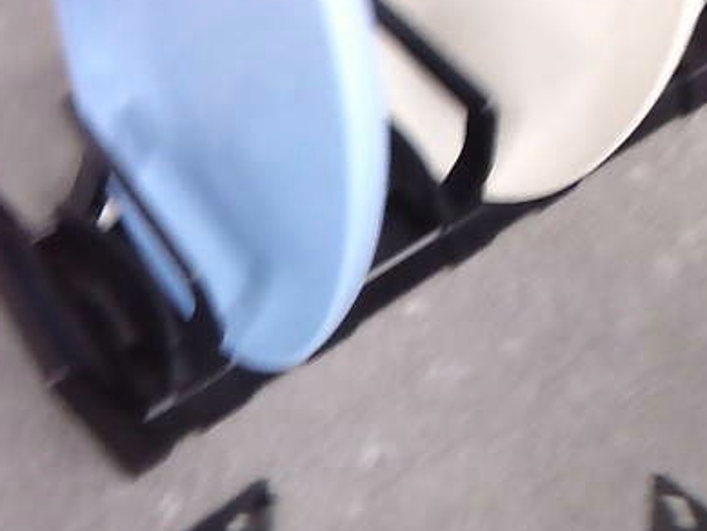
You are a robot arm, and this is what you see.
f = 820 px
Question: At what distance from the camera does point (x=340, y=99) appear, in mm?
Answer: Roughly 222 millimeters.

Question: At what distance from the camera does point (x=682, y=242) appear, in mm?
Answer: Roughly 360 millimeters.

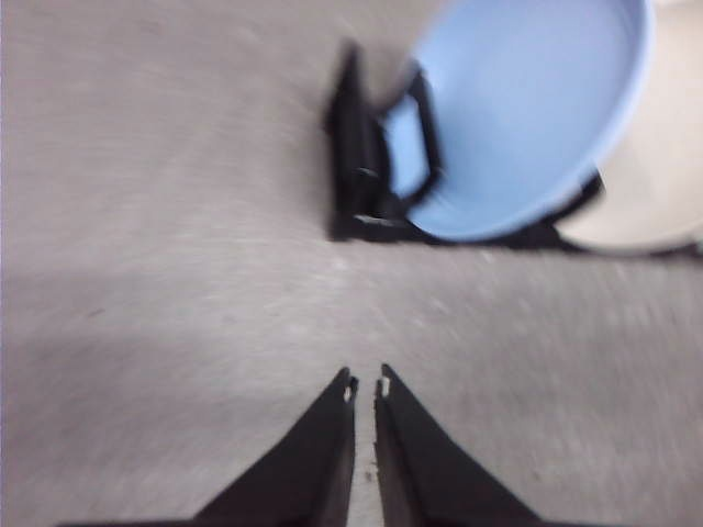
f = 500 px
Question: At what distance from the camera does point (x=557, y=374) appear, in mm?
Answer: Roughly 359 millimeters.

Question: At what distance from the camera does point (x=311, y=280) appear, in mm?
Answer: Roughly 340 millimeters.

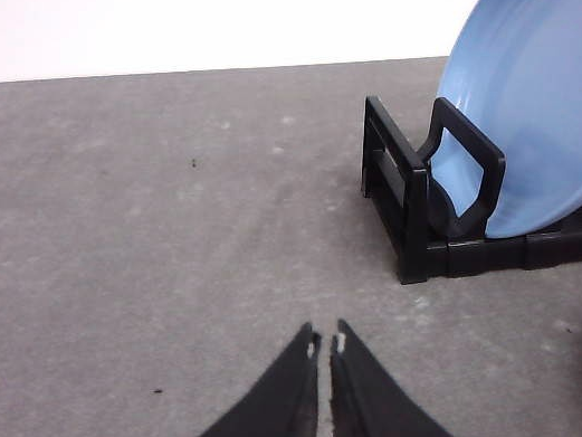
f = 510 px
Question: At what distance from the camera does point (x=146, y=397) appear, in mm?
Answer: Roughly 252 millimeters.

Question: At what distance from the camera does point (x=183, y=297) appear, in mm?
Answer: Roughly 312 millimeters.

